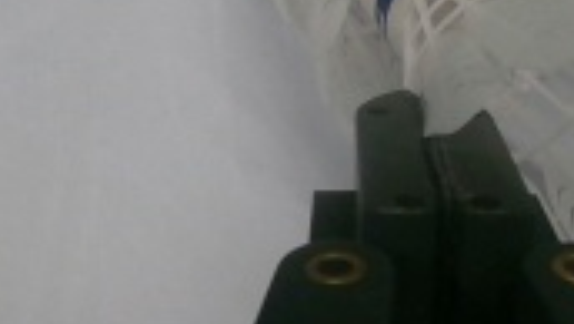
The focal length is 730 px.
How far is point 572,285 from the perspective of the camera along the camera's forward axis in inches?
2.75

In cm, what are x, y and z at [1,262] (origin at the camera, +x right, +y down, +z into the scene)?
(-6.6, 2.3, 17.7)

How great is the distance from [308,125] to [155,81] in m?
0.042

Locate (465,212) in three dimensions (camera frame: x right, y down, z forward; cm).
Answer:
(2.0, 0.5, 7.8)

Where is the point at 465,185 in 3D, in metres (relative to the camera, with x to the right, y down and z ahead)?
(0.021, 0.003, 0.084)

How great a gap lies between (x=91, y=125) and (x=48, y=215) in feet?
0.079

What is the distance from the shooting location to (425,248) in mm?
80

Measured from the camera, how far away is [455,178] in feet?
0.282

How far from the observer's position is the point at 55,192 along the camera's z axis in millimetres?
180

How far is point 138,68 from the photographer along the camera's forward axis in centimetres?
18.7

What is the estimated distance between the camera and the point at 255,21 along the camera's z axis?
184 millimetres

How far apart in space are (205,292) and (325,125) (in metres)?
0.046

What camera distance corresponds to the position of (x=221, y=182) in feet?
0.557

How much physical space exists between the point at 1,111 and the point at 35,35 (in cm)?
2.3

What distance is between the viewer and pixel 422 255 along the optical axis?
0.080 m

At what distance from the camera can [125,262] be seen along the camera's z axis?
6.64 inches
